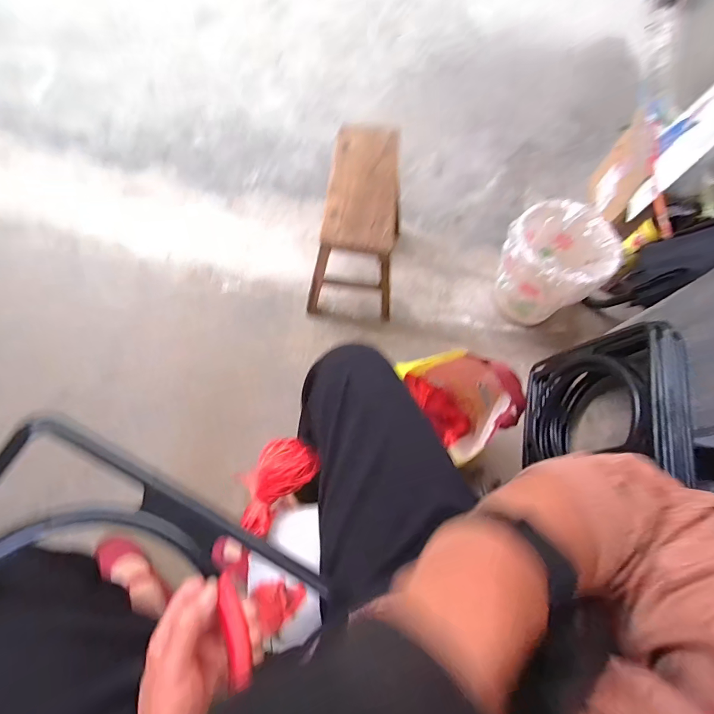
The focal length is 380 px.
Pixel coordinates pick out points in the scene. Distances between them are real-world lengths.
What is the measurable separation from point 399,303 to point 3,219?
1113 mm

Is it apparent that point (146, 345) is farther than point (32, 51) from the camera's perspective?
No

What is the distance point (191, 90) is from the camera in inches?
49.23

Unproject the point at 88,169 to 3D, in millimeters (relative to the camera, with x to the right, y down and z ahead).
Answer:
(-809, -566, 1140)

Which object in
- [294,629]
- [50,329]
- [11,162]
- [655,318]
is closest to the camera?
[294,629]

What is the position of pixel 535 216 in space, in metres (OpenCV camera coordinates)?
(0.418, -0.330, 0.886)

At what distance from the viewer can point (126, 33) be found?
134.9 centimetres

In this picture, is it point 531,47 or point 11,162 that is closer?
point 11,162

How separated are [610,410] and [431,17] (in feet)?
4.973

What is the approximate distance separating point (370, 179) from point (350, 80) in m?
0.782

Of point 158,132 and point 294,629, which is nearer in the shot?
point 294,629

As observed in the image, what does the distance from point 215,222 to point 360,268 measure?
0.440 metres

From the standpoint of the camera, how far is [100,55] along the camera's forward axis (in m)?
1.295

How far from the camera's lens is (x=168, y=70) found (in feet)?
4.188

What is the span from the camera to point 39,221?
1054mm

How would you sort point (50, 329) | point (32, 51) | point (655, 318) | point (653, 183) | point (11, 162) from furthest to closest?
point (32, 51), point (11, 162), point (50, 329), point (653, 183), point (655, 318)

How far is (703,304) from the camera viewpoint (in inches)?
24.21

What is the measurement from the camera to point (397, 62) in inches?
51.99

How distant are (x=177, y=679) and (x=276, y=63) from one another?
5.402 feet

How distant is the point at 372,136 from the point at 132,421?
835 mm

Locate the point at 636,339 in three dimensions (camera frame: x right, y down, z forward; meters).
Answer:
(0.479, -0.030, 0.647)

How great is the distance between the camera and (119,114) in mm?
1204

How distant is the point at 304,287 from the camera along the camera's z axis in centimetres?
98.3
